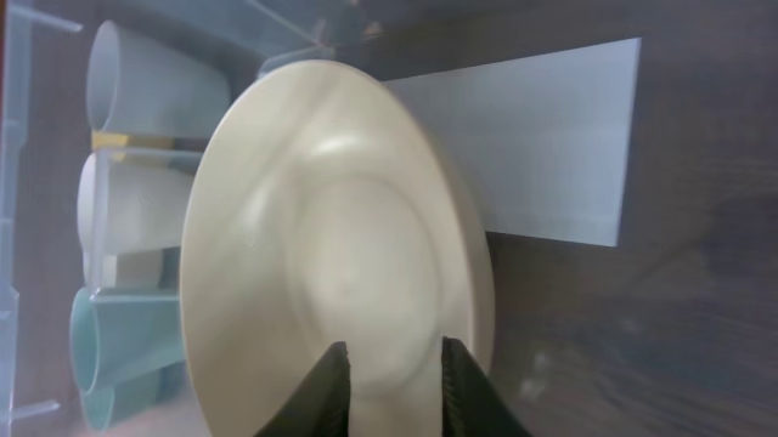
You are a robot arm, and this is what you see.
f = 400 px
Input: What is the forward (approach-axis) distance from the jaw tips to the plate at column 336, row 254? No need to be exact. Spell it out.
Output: twelve centimetres
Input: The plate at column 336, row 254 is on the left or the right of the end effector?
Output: left
